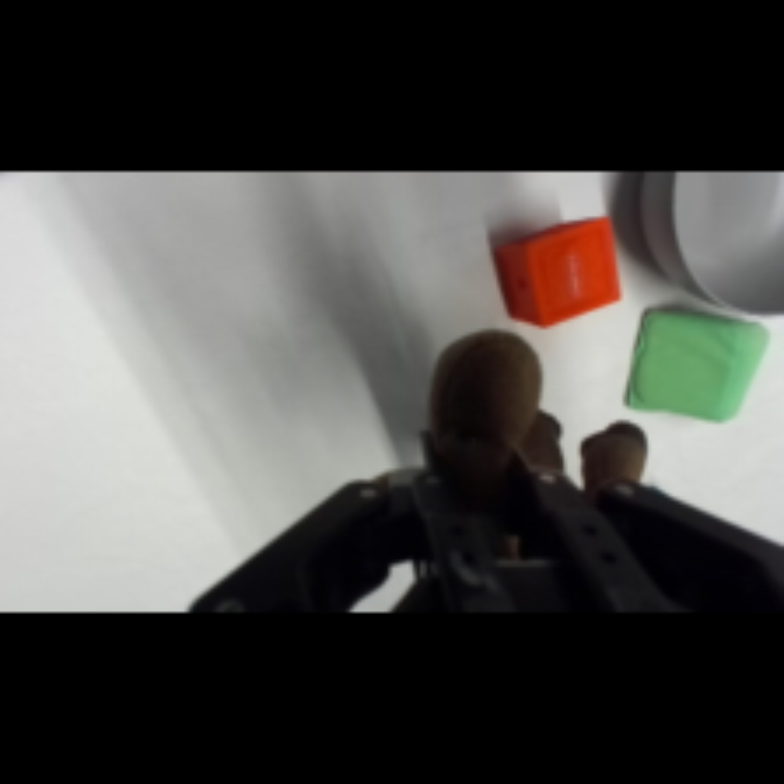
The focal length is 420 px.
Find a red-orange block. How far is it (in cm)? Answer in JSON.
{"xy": [547, 278], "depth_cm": 26.7}
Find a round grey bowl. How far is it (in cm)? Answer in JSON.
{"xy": [719, 236], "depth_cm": 31.9}
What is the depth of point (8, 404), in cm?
29.2
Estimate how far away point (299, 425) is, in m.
0.325
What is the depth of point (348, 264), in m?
0.295
